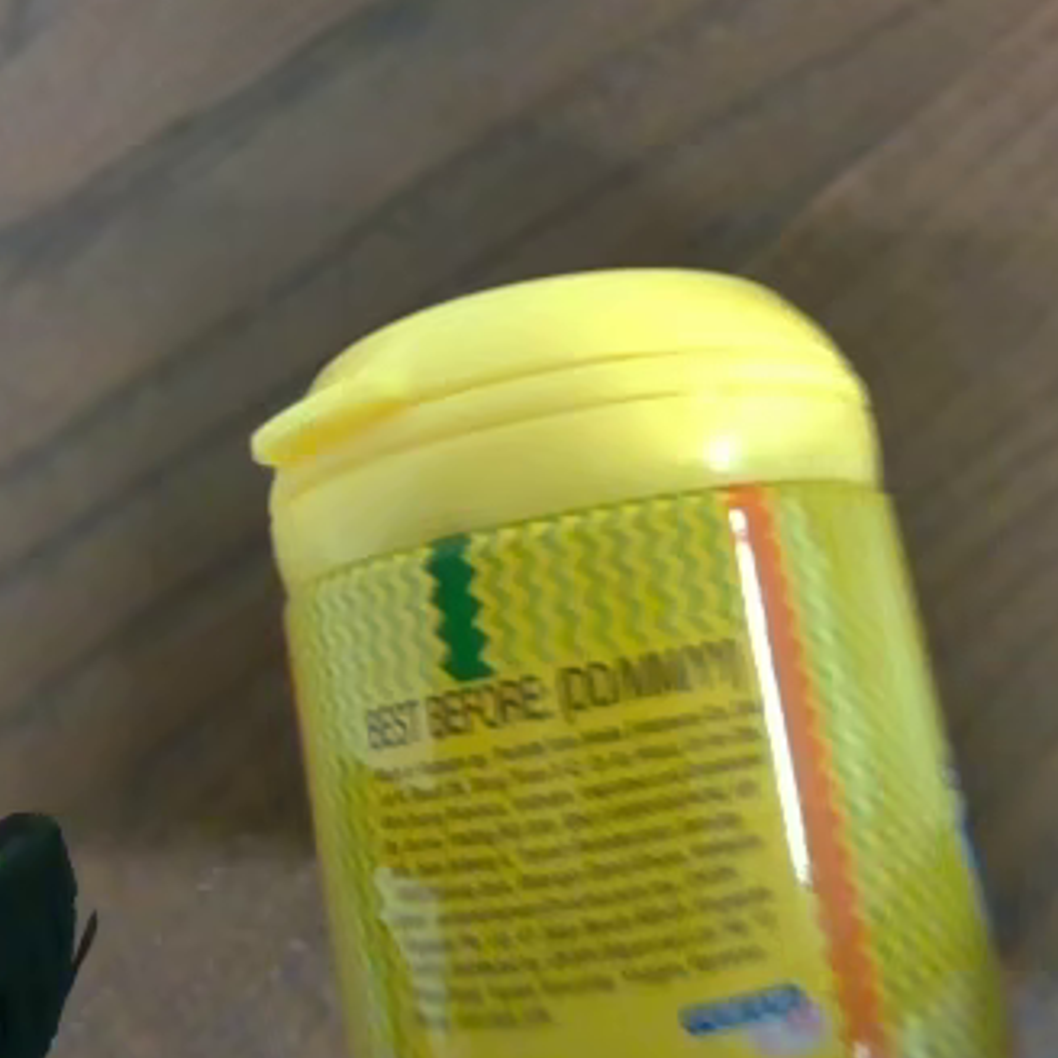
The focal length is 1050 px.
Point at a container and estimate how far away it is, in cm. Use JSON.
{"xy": [649, 875], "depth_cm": 7.1}
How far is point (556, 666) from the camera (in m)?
0.075
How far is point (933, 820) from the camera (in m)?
0.082
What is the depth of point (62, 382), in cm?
14.5
